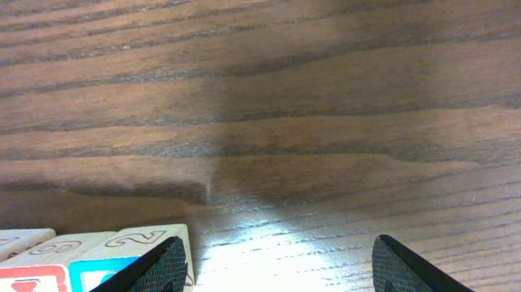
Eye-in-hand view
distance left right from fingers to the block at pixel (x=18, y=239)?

Looks like 0.102 m to the left.

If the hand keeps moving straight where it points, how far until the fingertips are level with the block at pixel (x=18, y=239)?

Estimated 0.014 m.

